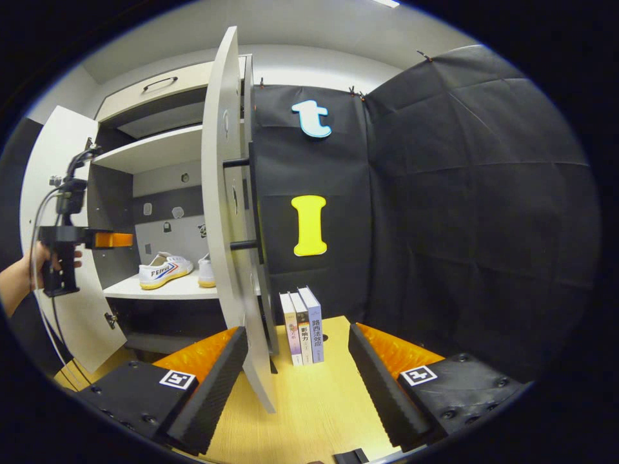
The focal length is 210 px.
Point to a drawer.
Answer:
(165, 90)

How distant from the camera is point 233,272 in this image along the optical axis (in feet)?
0.666

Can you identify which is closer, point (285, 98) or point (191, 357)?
point (191, 357)

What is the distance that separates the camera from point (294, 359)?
0.514 meters

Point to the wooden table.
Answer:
[305,412]

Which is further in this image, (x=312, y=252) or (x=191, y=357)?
(x=312, y=252)

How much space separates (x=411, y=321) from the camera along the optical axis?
0.774 m

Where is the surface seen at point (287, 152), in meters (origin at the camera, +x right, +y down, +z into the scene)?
(-0.094, -0.404, 0.855)

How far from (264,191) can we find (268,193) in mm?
19

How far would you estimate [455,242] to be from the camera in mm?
597

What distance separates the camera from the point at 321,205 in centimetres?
90.9

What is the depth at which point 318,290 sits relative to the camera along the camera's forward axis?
93.6 cm

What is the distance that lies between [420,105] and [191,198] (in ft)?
3.311

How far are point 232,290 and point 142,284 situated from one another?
0.422m

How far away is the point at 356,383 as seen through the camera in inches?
16.48

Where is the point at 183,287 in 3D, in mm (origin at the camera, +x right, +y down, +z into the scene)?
(-318, 158, 435)

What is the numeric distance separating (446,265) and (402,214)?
32.2cm

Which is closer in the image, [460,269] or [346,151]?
[460,269]

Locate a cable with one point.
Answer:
(49, 336)

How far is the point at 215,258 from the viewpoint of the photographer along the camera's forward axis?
17.2 centimetres
